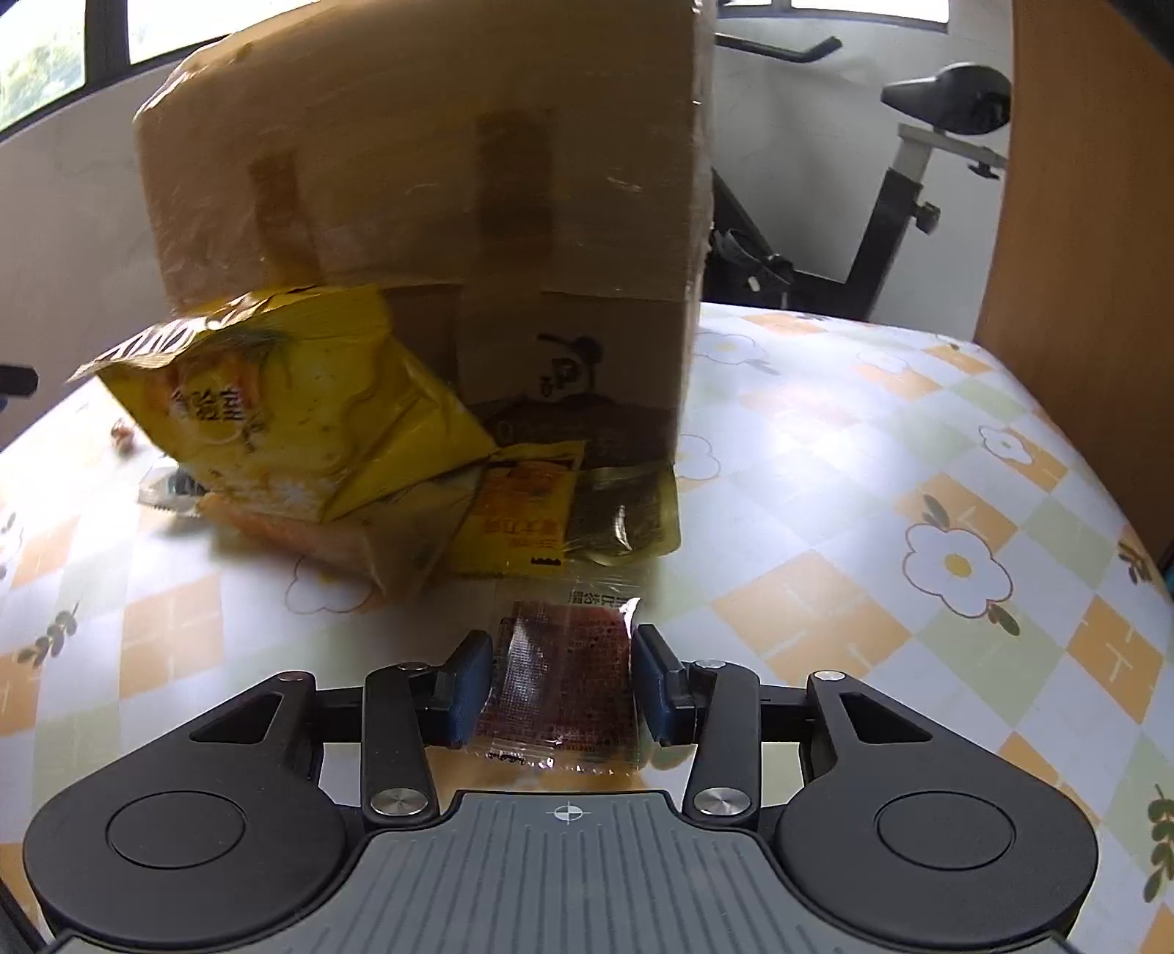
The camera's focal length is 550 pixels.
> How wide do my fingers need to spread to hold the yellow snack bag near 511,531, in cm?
~3.8 cm
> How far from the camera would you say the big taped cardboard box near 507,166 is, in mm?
~164 mm
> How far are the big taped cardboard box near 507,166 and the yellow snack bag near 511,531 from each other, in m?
~0.133 m
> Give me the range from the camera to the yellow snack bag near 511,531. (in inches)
~8.0 in
